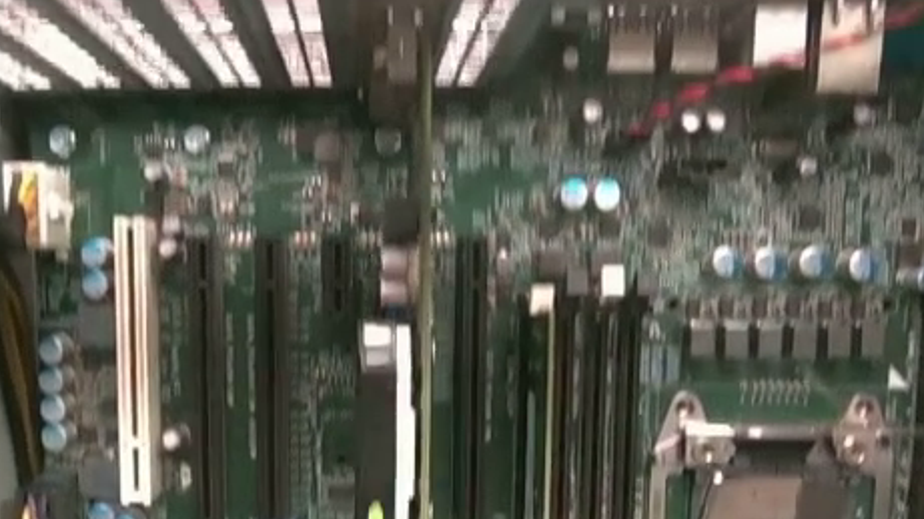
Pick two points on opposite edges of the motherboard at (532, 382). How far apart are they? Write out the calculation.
True span: about 27.0 cm
Edge pixels: (41, 384), (913, 382)
Span in the image = sqrt((913 - 41)^2 + (384 - 382)^2) = 872 px
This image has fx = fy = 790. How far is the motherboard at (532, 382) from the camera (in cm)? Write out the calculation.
Distance from the camera = focal length * true span / span in the image = 790 * 27.0 / 872 = 24.5 cm
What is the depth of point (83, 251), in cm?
23.9
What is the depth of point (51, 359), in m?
0.24
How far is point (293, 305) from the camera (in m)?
0.24
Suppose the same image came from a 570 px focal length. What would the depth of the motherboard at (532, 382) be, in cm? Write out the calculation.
Distance from the camera = focal length * true span / span in the image = 570 * 27.0 / 872 = 17.6 cm
